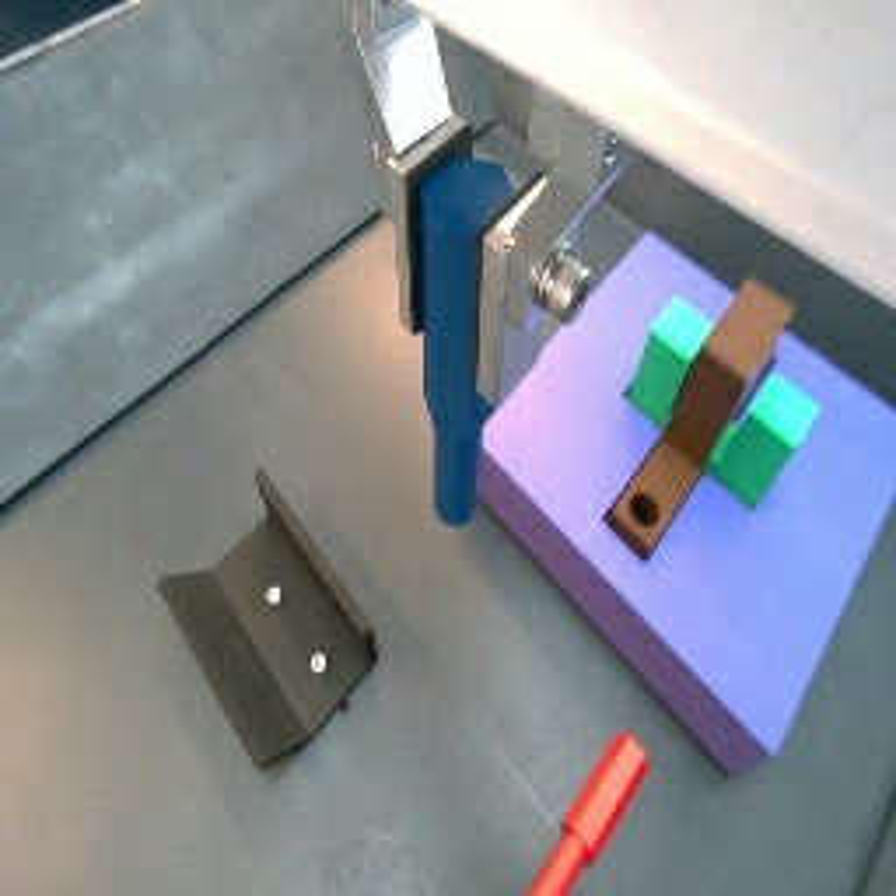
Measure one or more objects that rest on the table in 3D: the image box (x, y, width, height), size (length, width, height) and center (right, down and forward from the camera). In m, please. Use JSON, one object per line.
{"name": "black metal bracket", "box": [158, 469, 220, 297], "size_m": [0.118, 0.085, 0.047], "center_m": [-0.118, 0.085, 0.355]}

